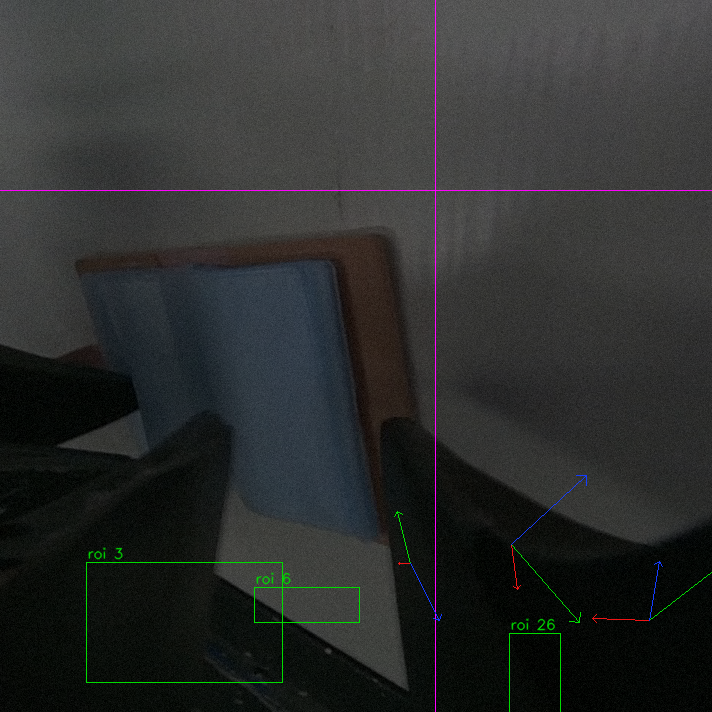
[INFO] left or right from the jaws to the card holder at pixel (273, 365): Left.
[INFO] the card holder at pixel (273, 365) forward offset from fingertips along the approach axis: 4.4 centimeters.
